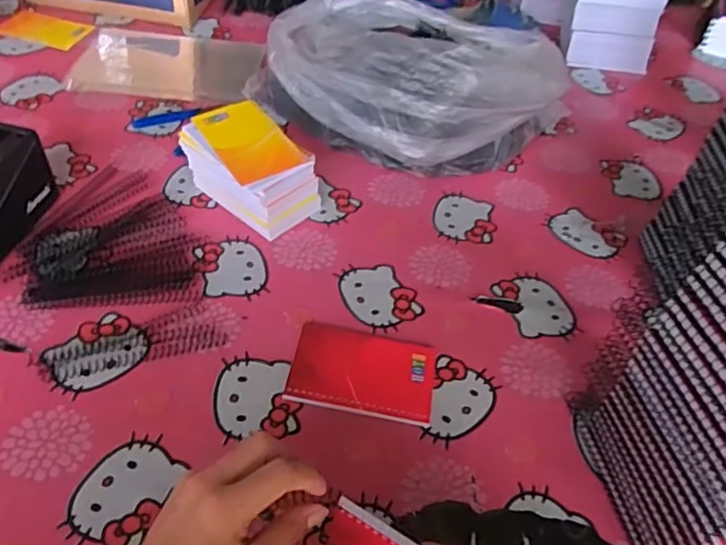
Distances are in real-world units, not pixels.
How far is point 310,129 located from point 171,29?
0.370 meters

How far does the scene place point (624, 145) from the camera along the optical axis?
2.912ft

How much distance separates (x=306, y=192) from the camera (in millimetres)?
685

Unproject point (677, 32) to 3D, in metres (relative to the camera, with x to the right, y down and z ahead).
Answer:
(0.607, -0.464, 1.173)

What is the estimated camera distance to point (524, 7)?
111.8 cm

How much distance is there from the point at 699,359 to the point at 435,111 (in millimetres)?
421

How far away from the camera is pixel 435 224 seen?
719 millimetres

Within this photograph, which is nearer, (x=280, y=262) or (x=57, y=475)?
(x=57, y=475)

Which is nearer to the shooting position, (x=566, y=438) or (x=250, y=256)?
(x=566, y=438)

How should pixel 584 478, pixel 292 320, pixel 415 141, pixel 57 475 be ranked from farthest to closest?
pixel 415 141 > pixel 292 320 > pixel 584 478 > pixel 57 475

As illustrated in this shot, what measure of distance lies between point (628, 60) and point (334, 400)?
0.822 m

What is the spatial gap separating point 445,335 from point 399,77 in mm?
315

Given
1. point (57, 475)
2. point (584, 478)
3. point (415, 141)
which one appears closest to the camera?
point (57, 475)

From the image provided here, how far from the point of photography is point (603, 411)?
50.8 cm

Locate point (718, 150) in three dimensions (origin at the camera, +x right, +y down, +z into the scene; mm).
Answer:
(349, -120, 598)

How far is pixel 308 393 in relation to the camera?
54.1cm

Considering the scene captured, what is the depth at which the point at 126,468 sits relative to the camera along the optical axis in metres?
0.480

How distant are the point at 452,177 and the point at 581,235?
0.570 feet

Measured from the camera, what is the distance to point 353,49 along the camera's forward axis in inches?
29.79

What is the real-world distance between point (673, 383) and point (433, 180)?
42.3 centimetres

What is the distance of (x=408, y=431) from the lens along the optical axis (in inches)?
20.82

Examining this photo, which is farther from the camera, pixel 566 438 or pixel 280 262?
pixel 280 262

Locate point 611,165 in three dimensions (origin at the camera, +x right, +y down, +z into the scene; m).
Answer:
(0.346, -0.150, 0.846)
